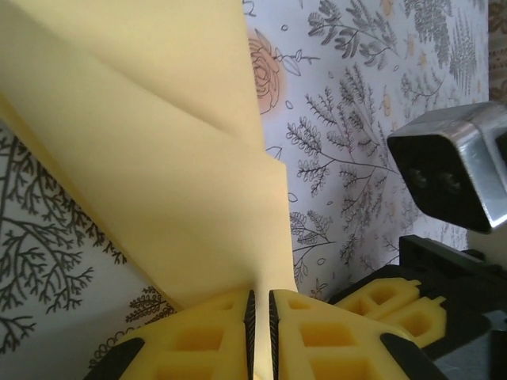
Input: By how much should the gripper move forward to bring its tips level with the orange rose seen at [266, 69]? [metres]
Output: It's 0.052 metres.
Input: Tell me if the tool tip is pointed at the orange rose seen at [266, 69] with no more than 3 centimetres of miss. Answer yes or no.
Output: No
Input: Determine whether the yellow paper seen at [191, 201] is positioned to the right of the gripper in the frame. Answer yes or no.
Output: No
